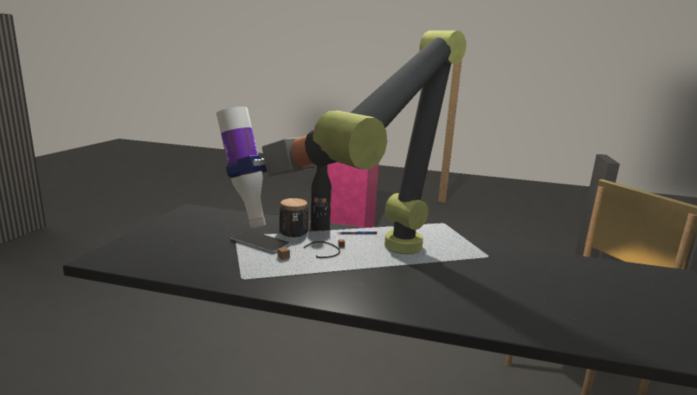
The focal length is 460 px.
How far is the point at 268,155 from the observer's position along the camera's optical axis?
2.640ft

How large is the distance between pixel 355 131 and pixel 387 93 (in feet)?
0.60

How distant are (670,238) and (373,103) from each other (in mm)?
1586

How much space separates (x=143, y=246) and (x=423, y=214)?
0.75 m

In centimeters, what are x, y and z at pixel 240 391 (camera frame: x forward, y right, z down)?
(185.1, -43.7, 78.4)

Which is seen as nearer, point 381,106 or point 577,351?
point 381,106

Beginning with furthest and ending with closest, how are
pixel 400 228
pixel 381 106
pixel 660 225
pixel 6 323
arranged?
pixel 6 323, pixel 660 225, pixel 400 228, pixel 381 106

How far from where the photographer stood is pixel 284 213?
130.4 cm

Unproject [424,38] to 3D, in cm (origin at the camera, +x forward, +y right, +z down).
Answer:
(118.2, 19.7, -41.1)

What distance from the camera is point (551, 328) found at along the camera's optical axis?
36.52 inches

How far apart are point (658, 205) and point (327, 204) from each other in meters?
1.35

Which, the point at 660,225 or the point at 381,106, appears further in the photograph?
the point at 660,225

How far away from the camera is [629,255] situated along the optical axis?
1918 mm

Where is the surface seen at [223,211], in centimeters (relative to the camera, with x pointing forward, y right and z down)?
(150.8, -41.0, 4.7)

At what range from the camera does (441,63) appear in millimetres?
1074

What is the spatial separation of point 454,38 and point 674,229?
1.27 m

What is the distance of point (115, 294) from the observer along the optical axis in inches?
99.77

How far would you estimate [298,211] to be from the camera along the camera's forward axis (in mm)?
1302

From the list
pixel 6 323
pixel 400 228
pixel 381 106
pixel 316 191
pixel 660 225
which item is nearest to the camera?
pixel 381 106

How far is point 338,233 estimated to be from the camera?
1.36 m

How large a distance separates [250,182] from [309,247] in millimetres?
429

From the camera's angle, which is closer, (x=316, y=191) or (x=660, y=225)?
(x=316, y=191)

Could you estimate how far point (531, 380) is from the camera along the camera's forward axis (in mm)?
1994
